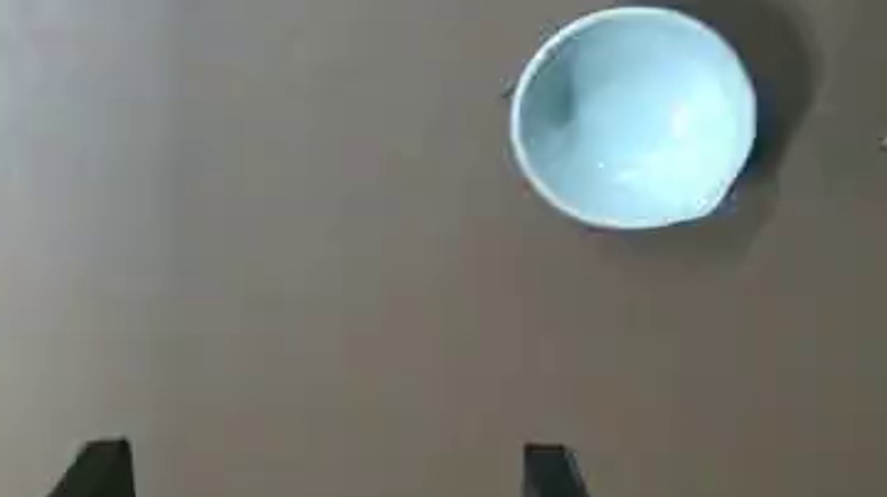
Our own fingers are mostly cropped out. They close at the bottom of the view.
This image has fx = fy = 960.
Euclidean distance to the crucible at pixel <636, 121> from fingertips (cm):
16.3
